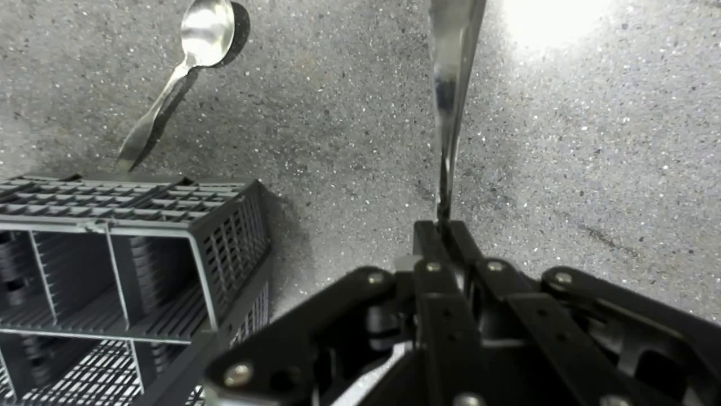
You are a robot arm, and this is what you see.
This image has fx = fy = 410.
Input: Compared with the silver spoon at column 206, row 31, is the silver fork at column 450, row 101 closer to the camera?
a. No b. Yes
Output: b. Yes
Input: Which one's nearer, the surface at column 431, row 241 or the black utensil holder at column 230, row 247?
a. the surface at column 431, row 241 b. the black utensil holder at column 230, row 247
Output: a. the surface at column 431, row 241
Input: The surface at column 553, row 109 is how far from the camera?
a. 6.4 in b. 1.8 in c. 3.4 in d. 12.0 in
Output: d. 12.0 in
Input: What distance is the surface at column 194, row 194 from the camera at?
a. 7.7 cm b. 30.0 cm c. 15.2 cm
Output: b. 30.0 cm
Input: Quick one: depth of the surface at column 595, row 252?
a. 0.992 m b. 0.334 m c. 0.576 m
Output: b. 0.334 m
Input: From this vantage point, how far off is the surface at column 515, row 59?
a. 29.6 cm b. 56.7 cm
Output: a. 29.6 cm
